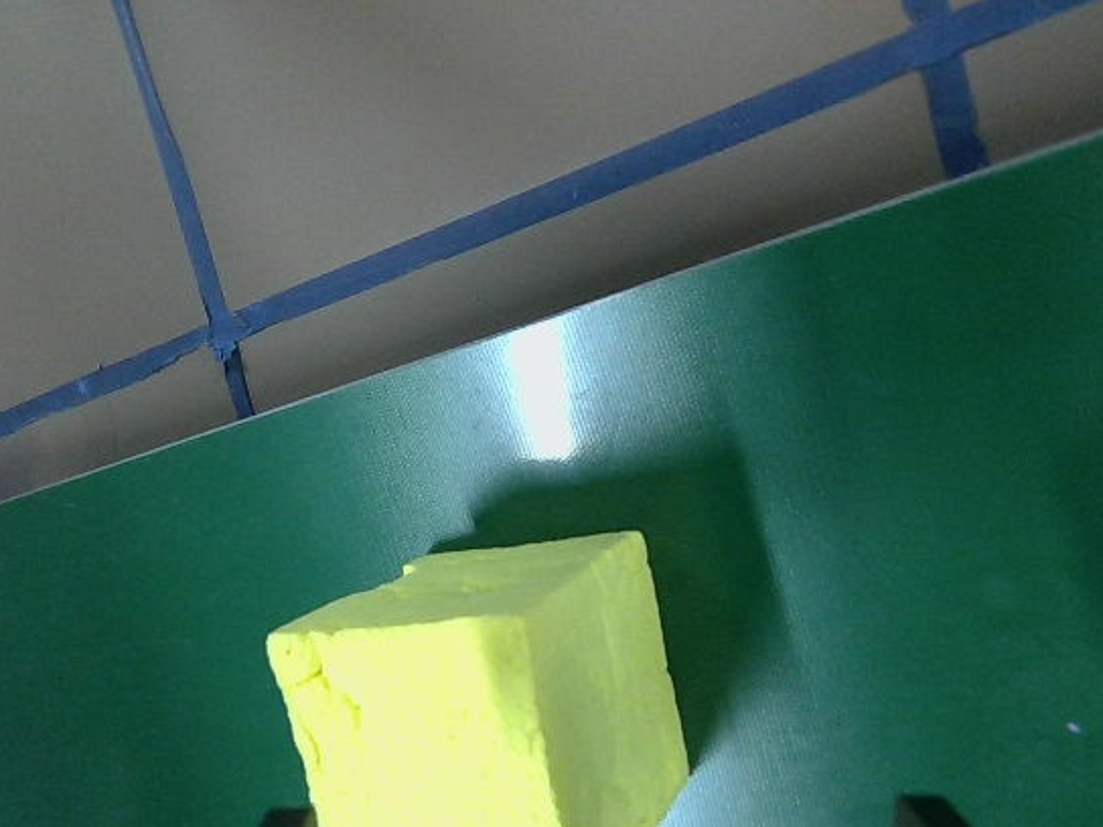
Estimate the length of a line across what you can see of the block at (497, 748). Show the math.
True size ≈ 8.0 cm
Endpoints: (308, 785), (678, 713)
Size in pixels = √((678 - 308)² + (785 - 713)²) = 377 px
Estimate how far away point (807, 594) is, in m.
0.20
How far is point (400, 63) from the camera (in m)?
0.28
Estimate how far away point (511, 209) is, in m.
0.28
